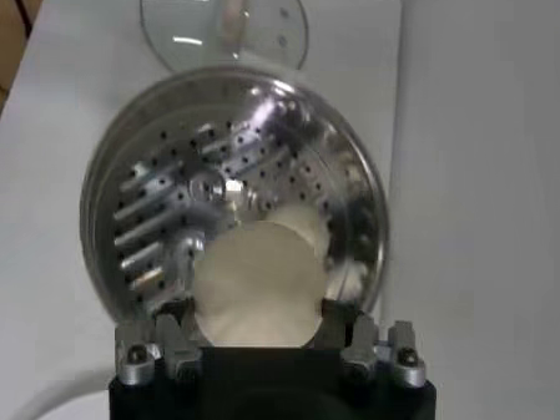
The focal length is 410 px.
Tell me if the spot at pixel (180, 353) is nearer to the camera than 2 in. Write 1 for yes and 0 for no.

0

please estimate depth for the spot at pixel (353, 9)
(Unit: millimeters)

755 mm

